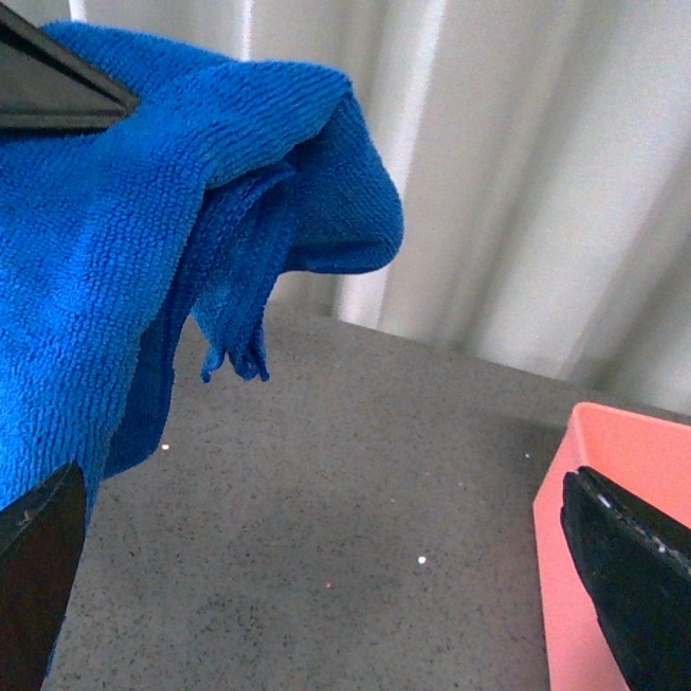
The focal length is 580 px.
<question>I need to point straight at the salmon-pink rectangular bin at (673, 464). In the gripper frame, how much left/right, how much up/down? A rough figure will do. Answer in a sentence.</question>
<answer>To line the gripper up with the salmon-pink rectangular bin at (673, 464) in its own frame, it should move 289 millimeters to the right and 210 millimeters down.</answer>
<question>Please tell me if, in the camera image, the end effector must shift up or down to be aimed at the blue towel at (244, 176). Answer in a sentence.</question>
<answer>For the jaws to point directly at the blue towel, the camera frame direction is up.</answer>
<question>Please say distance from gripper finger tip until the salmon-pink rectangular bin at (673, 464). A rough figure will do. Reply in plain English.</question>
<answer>Distance from the fingertips to the salmon-pink rectangular bin: 433 millimeters.</answer>
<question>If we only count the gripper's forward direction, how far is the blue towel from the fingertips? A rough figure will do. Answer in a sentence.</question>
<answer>Projected onto the approach axis, the distance from the fingertips to the blue towel comes to 80 millimeters.</answer>
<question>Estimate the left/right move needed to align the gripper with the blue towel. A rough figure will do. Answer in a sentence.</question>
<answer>Seen from the wrist camera, the blue towel is offset from the fingertips by 15 millimeters to the left.</answer>
